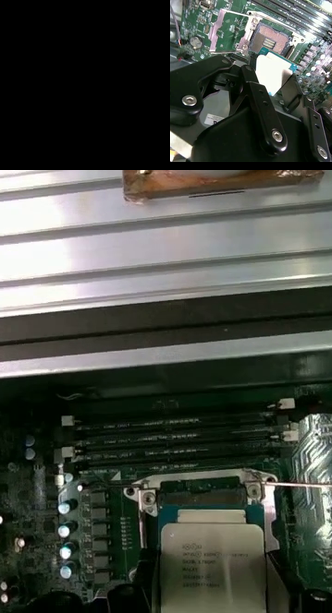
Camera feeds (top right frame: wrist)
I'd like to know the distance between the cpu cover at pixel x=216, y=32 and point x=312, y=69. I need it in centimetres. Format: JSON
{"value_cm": 17.1}

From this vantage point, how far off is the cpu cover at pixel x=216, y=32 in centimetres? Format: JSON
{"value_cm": 17.0}

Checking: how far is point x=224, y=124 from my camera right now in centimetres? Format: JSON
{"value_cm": 6.5}

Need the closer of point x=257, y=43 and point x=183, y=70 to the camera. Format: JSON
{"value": "point x=183, y=70"}

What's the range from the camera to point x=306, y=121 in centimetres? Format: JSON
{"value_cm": 8.7}

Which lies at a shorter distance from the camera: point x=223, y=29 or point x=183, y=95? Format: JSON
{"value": "point x=183, y=95"}

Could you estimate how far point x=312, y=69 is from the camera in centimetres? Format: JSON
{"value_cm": 23.3}

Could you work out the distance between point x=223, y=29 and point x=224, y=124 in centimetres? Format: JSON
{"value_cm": 18.8}

